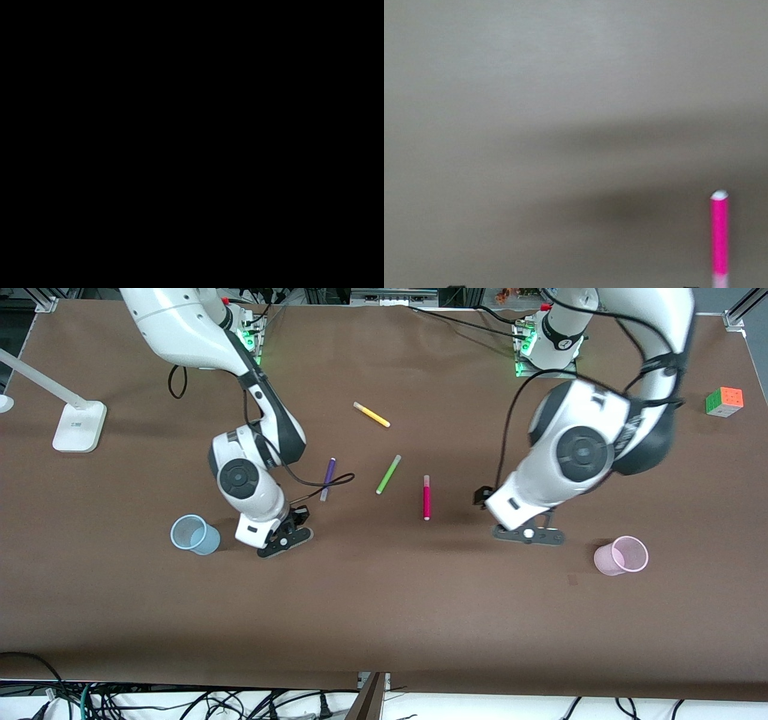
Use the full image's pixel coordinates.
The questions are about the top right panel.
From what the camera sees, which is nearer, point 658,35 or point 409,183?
point 658,35

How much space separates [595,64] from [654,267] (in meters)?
0.236

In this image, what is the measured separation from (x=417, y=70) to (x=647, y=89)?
234 millimetres

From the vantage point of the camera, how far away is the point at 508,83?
378 mm

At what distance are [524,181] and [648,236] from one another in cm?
15.2

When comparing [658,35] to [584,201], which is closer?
[658,35]

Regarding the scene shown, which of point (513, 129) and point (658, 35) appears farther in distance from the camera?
point (513, 129)

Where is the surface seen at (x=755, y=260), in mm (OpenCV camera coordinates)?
(205, 133, 399)

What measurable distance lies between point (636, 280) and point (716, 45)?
0.272 metres

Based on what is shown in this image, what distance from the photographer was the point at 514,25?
0.366m

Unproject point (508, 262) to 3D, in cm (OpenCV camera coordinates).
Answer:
(-7.7, 13.5, 41.7)

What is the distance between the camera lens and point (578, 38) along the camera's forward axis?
0.365 meters

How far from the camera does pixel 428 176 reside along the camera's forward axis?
1.320 ft

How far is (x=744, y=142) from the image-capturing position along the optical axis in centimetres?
37.5

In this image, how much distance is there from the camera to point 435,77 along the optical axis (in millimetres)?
381

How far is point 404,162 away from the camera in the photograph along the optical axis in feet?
1.315

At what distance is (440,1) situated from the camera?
36.6 cm
